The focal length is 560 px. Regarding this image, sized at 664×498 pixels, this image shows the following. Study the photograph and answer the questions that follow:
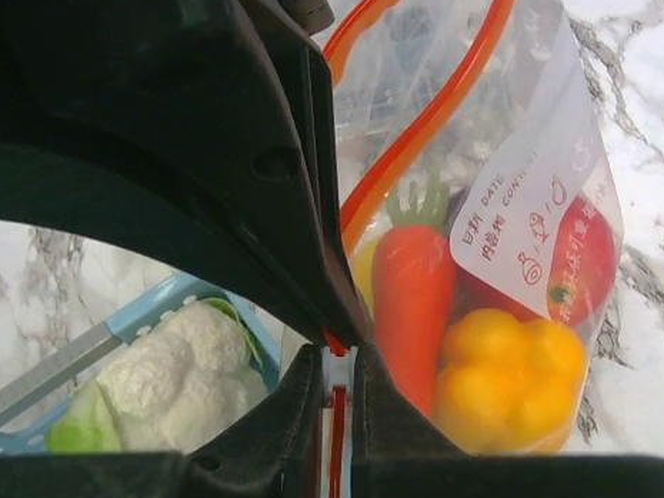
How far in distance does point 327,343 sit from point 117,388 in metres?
0.14

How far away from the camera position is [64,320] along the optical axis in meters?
0.39

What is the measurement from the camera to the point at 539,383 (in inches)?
8.45

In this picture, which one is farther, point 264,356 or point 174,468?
point 264,356

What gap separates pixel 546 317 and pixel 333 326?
11.5 centimetres

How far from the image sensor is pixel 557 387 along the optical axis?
21.4 centimetres

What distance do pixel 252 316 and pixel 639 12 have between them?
41.6 centimetres

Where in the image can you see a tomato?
(590, 258)

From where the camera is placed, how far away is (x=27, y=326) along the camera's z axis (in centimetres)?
39.2

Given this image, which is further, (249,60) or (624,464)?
(249,60)

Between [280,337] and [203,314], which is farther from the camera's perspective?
[280,337]

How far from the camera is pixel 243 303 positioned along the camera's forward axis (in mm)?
296

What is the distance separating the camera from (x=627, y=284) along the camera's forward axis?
366 millimetres

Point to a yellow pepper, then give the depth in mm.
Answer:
[507,380], 213 mm

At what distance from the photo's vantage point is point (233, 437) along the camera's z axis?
0.280 feet

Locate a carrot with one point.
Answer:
(410, 306)

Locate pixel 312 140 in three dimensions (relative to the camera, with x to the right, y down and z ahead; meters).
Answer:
(-0.004, -0.025, 0.132)

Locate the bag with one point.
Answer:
(536, 151)

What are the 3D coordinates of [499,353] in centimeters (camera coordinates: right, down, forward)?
(6.6, 4.1, 21.5)

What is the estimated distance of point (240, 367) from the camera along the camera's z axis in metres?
0.30
